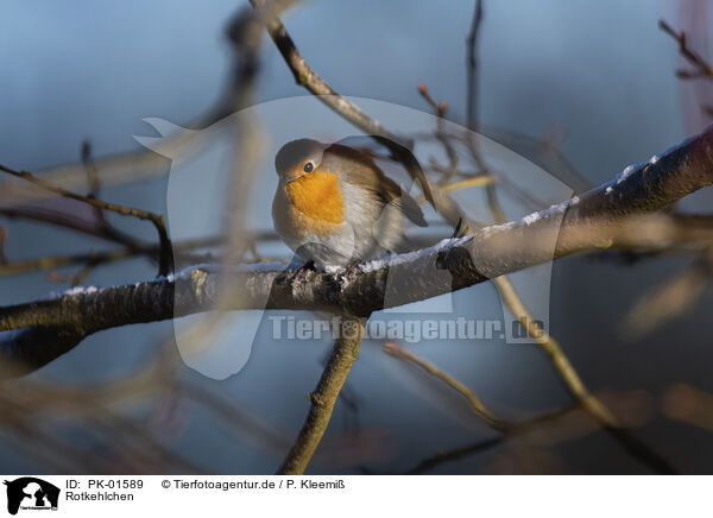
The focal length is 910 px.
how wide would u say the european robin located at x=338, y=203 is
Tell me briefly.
To grasp the european robin located at x=338, y=203, the gripper must open about 7.6 centimetres.

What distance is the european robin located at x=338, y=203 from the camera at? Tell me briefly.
The estimated depth of the european robin located at x=338, y=203 from the camera is 56.7 centimetres.

